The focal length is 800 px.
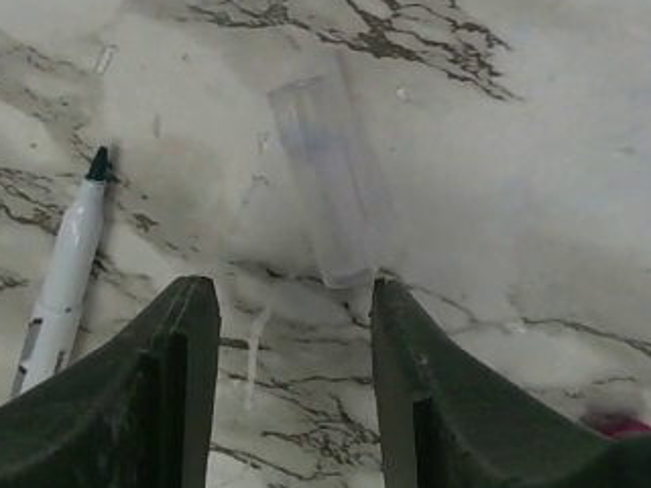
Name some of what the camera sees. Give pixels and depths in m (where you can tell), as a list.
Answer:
- clear translucent cap [332,177]
- silver-grey pen [68,269]: 0.166 m
- magenta cap [627,423]

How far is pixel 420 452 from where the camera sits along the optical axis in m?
0.08

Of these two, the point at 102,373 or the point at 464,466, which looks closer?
the point at 464,466

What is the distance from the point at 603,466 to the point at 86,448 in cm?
5.2

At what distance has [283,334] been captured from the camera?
0.565ft

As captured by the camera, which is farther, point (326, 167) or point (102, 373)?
point (326, 167)

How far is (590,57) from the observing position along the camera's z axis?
0.472ft

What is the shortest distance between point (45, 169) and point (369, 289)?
72 millimetres

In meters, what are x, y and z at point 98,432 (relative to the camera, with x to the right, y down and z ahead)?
(-0.022, 0.018, 0.079)

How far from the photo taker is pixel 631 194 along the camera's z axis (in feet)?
0.50

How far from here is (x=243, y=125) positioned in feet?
0.52

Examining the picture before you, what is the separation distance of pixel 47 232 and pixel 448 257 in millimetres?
85

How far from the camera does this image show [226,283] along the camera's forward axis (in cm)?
17.0

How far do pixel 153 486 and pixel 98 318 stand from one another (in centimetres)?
8.7

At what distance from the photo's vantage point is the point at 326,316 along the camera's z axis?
0.17 meters

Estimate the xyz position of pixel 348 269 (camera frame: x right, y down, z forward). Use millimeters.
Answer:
(5, 5, 165)

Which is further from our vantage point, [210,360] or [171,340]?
[210,360]

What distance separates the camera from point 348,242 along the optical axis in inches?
6.41
